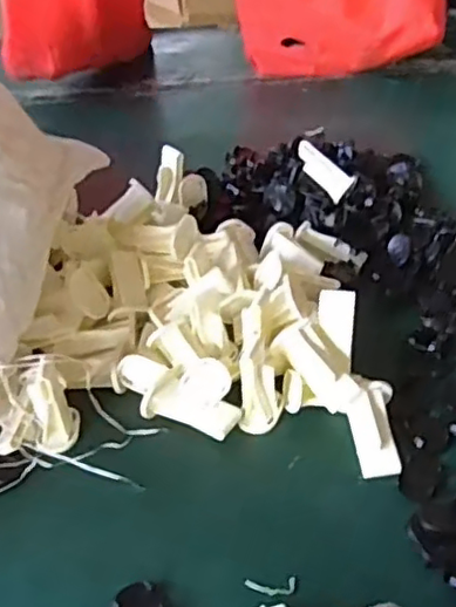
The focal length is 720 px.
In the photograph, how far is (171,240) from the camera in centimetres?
69.9

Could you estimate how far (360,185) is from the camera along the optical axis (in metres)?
0.82

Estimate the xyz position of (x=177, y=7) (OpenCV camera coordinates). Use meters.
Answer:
(-0.165, -0.999, 2.511)

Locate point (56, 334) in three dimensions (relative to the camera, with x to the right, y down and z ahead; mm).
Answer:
(-155, 29, 670)

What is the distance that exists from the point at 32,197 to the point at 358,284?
325 millimetres

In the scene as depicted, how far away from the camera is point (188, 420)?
23.20 inches

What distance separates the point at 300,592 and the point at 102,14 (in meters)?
0.96

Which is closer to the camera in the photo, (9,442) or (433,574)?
(433,574)

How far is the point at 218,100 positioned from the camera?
1169 mm

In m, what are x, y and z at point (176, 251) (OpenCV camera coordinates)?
(-0.049, -0.050, 0.702)

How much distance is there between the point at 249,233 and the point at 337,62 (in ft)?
1.59

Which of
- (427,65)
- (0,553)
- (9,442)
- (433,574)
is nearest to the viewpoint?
(433,574)

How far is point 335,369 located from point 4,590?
296mm

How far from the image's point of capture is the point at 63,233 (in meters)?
0.74

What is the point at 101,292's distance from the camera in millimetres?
682

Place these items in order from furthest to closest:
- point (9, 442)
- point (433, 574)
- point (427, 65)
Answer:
point (427, 65), point (9, 442), point (433, 574)

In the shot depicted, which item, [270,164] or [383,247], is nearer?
[383,247]

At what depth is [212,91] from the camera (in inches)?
46.51

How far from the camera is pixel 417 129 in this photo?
3.528ft

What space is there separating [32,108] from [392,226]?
2.073 ft

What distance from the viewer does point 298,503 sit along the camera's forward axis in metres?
0.54

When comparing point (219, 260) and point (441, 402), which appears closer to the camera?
point (441, 402)

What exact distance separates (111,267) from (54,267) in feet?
0.22
